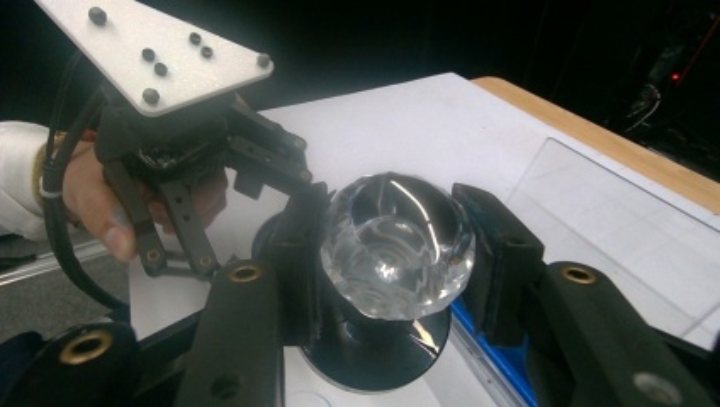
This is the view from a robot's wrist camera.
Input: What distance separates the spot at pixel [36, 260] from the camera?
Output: Maybe 44.4 in.
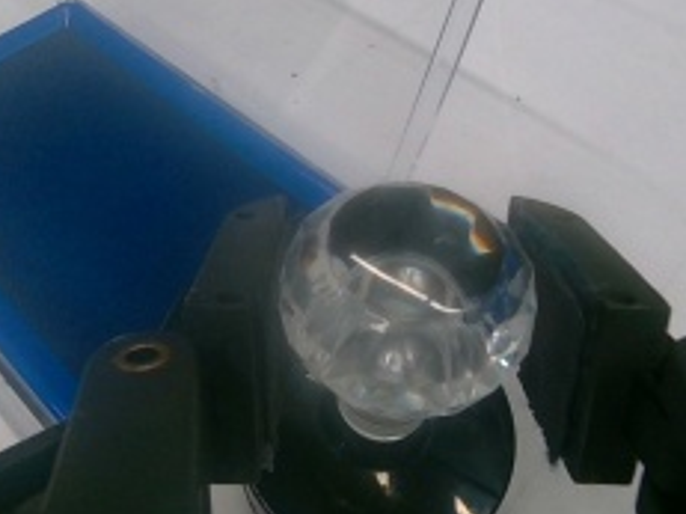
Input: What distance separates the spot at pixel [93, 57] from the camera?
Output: Maybe 7.7 in.
